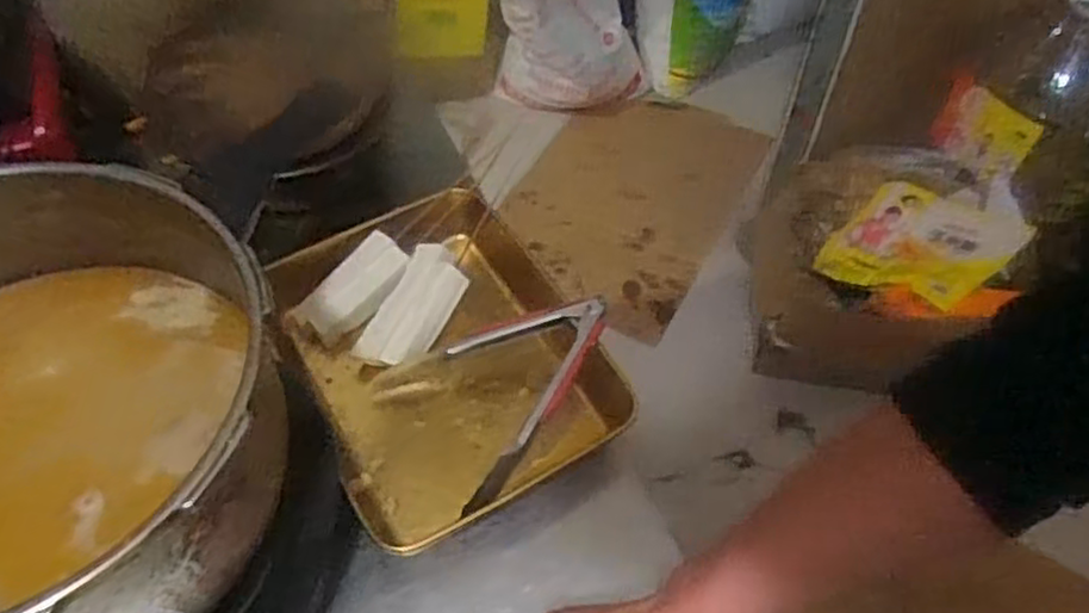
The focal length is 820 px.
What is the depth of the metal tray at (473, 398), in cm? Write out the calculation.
Edges: (367, 220), (519, 497)
Physical size ≈ 29.0 cm
Apparent size = √((519 − 367)² + (497 − 220)²) = 316 px
Depth = focal length × physical size / apparent size = 820 × 29.0 / 316 = 75.3 cm
